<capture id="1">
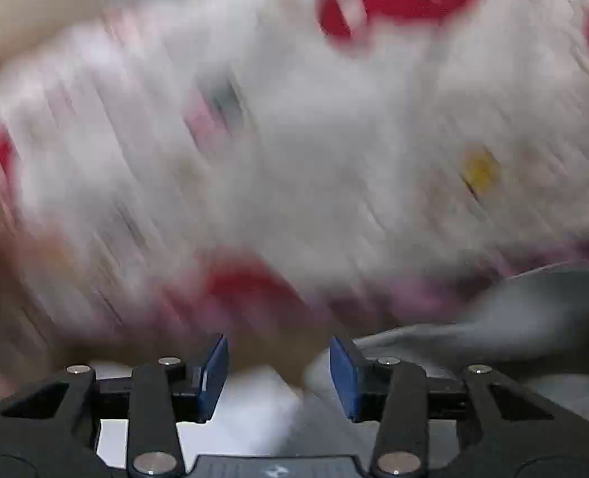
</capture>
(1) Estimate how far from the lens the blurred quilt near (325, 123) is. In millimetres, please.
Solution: 408
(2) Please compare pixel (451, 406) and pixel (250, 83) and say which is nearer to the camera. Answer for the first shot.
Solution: pixel (451, 406)
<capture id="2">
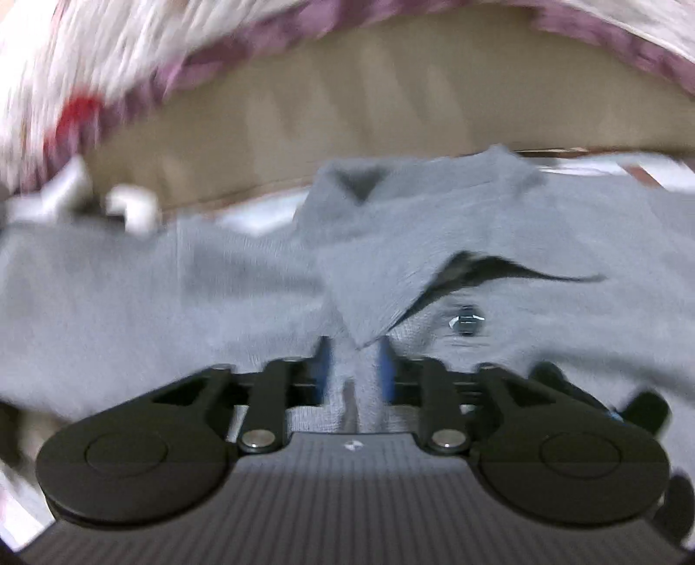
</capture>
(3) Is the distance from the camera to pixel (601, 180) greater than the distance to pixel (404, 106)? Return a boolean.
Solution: false
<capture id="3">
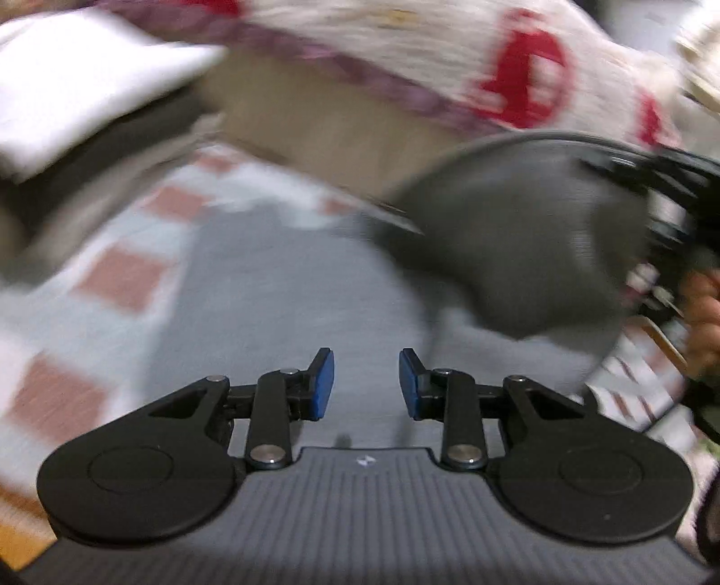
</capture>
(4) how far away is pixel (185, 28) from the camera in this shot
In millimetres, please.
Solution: 363
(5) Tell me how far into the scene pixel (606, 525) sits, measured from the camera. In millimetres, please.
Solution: 35
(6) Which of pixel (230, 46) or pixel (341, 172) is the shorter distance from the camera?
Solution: pixel (230, 46)
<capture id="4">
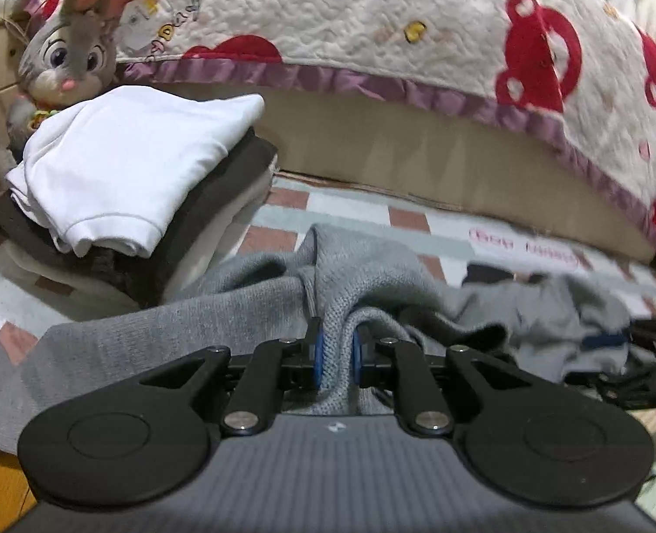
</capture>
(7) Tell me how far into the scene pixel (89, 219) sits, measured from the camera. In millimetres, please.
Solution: 205
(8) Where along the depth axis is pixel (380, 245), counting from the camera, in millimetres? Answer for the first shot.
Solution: 425
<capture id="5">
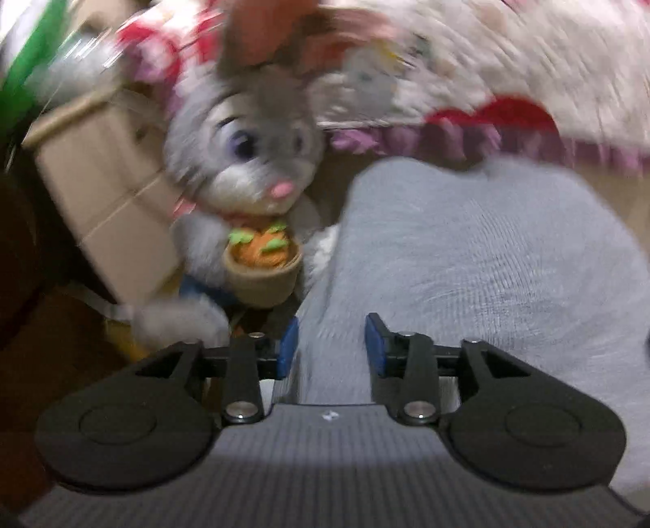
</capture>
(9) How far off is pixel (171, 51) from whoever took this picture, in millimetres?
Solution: 303
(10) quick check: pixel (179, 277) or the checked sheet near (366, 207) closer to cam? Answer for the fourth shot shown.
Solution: pixel (179, 277)
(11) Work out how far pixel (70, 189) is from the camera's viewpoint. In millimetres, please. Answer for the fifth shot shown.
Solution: 284
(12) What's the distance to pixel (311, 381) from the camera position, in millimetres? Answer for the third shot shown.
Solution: 109
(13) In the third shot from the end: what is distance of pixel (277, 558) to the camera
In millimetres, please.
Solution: 37
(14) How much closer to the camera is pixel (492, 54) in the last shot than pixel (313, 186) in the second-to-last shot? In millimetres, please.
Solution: 291
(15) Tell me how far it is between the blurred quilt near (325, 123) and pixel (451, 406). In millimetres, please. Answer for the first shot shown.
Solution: 356
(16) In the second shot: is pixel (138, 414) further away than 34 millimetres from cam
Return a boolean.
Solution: true
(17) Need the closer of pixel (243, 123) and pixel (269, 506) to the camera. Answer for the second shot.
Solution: pixel (269, 506)
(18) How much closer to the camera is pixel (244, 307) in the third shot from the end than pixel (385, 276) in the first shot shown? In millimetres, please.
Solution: 167
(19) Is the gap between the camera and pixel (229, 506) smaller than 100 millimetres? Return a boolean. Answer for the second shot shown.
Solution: true
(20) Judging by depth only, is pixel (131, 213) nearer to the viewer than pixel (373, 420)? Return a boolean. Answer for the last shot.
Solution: false
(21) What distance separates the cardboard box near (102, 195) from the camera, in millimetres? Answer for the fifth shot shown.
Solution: 331
